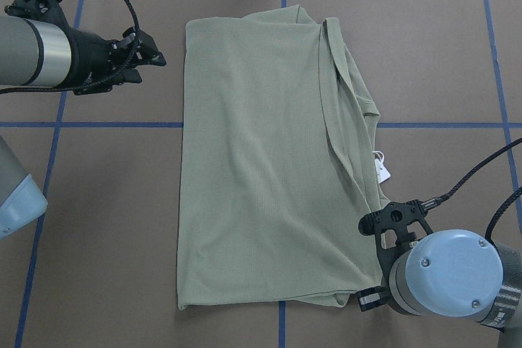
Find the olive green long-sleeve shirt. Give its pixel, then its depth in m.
(278, 119), 0.889 m
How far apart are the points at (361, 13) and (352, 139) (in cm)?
27.6
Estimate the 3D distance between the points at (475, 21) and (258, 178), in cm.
53.7
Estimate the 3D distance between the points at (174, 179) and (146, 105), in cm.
15.5
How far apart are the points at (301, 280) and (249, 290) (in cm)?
8.2
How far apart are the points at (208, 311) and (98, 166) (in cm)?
31.9
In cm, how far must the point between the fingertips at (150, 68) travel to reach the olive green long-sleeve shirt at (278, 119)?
23.4
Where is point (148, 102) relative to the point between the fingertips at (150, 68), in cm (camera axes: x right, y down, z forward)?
-4.2, 3.1, 13.5
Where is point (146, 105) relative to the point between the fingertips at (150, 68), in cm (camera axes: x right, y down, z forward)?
-4.5, 3.5, 13.4
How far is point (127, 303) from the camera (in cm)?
78.7
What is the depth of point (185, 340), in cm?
76.6
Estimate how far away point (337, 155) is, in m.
0.862
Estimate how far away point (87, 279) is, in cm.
79.6
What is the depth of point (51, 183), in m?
0.855
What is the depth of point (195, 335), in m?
0.767
